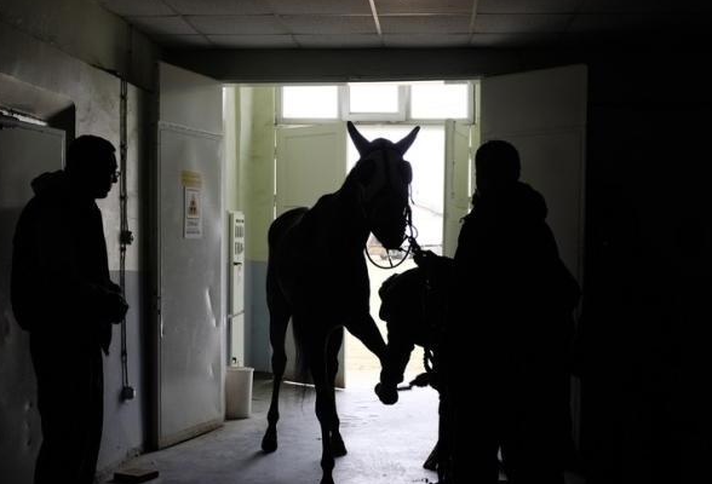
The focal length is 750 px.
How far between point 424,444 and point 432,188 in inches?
176

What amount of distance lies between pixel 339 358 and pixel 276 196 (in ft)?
6.56

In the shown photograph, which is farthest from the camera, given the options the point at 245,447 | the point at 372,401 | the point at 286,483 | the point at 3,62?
the point at 372,401

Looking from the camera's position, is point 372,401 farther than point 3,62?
Yes

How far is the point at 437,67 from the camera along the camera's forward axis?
588 centimetres

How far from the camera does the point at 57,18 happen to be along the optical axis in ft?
13.5

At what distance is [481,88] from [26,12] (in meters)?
3.20

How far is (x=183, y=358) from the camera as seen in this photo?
5349mm

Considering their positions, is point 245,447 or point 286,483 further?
point 245,447

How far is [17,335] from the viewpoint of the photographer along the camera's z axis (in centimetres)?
355

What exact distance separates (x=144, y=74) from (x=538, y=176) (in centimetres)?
290

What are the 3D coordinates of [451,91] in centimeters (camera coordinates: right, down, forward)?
(119, -190, 955)

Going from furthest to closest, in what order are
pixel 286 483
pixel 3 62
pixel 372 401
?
pixel 372 401 → pixel 286 483 → pixel 3 62

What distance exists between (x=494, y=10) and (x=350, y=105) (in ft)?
14.0

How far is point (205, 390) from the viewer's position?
5625 mm

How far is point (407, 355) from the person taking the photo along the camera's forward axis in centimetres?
393

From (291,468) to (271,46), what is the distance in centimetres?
320

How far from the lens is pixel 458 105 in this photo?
9.13 metres

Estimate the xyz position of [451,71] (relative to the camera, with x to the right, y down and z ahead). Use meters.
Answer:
(0.73, -1.31, 5.86)

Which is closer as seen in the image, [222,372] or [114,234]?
[114,234]

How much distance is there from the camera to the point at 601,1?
4.71 metres

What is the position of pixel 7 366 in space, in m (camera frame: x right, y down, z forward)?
(-1.64, 0.59, 3.46)

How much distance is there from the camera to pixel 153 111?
5132 mm
